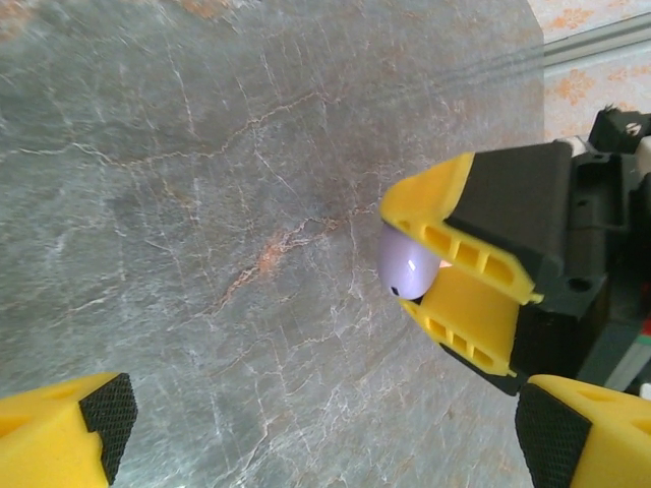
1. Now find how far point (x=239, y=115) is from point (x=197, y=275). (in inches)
approx. 2.6 inches
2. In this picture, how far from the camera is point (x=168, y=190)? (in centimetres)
approx. 13.7 centimetres
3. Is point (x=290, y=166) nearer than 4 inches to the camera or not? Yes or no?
no
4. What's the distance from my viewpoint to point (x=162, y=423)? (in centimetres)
approx. 13.5 centimetres
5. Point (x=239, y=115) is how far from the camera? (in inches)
approx. 6.3 inches
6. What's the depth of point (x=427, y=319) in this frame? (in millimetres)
approx. 192 millimetres
